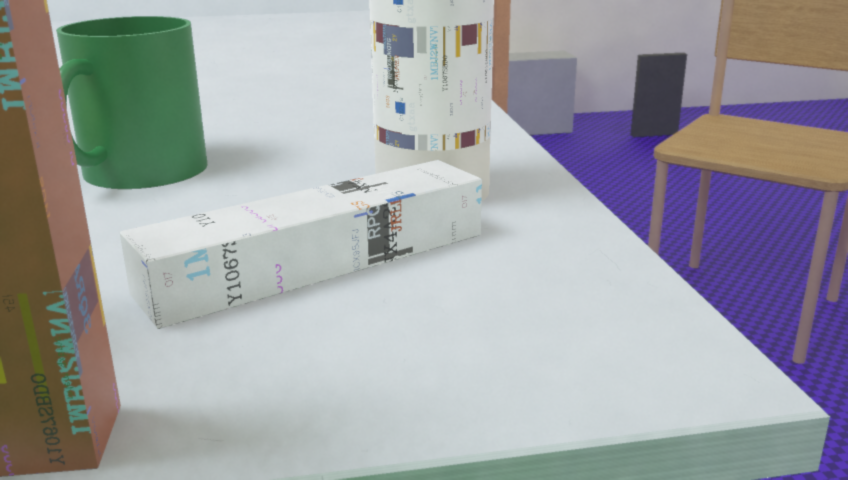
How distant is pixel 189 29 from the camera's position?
0.569 m

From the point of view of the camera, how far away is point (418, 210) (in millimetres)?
457

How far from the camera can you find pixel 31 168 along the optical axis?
25.3 centimetres

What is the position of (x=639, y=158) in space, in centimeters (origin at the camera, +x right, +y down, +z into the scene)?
(88.4, -33.4, 342.7)

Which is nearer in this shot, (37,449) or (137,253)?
(37,449)

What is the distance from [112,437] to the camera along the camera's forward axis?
316mm

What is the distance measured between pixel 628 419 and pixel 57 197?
0.221 meters

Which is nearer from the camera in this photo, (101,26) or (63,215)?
(63,215)

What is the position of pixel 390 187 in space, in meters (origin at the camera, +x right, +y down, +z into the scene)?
(-0.019, -0.029, 0.463)

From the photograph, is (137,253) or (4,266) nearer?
(4,266)

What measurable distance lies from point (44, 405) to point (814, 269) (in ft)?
6.212

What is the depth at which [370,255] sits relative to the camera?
448mm

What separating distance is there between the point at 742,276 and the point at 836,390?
58.5 cm

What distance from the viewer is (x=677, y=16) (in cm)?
398.8

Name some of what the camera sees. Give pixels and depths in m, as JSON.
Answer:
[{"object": "box", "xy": [296, 239], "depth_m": 0.418}]

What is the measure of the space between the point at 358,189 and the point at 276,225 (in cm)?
6.3

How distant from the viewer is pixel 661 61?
11.744 ft

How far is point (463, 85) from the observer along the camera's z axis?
1.638 ft
